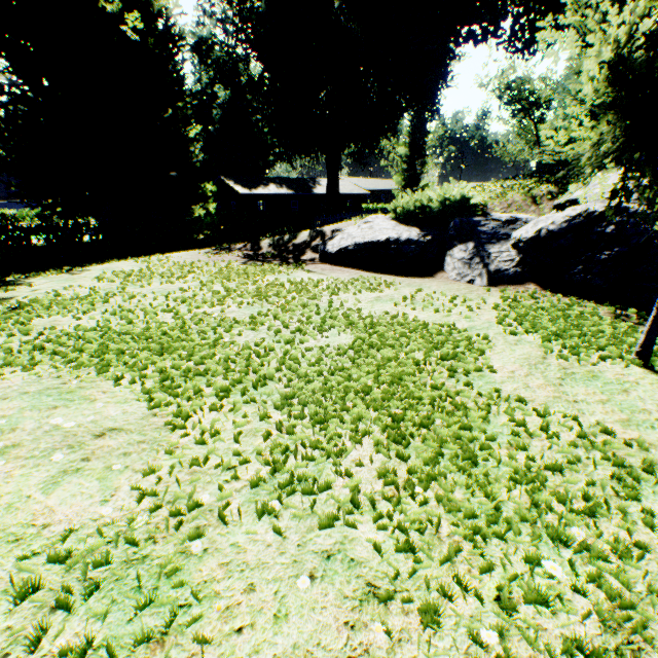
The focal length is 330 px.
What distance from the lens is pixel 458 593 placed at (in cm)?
168

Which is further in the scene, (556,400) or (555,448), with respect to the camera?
(556,400)

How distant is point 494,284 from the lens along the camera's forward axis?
24.7 ft

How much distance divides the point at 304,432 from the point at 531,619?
1791 mm

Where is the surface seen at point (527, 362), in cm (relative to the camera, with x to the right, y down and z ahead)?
(244, 41, 403)

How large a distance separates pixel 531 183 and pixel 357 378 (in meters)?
9.45

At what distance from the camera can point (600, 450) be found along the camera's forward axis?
2582 mm

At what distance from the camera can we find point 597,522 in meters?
2.04

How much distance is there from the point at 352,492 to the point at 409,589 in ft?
1.96

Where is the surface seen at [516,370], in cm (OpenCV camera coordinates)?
(219, 49, 384)

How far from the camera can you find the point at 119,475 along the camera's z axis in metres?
2.39

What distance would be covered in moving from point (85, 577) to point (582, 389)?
4.37 metres

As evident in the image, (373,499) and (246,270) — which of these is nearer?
(373,499)

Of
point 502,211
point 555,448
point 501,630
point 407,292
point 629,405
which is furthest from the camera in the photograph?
point 502,211

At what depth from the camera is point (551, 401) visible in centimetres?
325

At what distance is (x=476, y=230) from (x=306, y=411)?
7209 millimetres

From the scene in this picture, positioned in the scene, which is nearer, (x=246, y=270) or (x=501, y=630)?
(x=501, y=630)

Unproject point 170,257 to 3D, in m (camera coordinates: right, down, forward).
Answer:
(-5.71, -2.57, 11.82)

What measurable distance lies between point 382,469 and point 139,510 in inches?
66.0

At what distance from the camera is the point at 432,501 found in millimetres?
2197

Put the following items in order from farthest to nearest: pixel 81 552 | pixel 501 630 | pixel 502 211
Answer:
1. pixel 502 211
2. pixel 81 552
3. pixel 501 630

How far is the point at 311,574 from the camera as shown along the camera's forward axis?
177 centimetres

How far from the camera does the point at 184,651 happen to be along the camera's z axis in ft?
4.79
